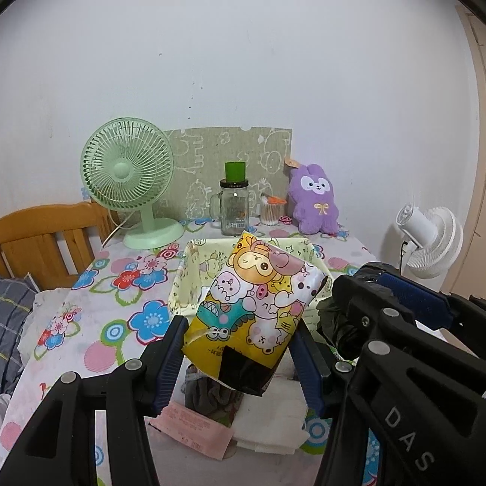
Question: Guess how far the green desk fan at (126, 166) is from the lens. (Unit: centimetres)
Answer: around 39.8cm

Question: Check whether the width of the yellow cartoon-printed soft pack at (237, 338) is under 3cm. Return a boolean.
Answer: false

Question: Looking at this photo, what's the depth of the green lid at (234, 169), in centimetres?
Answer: around 52.4cm

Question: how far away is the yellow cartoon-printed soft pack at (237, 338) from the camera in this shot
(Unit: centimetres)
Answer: around 10.4cm

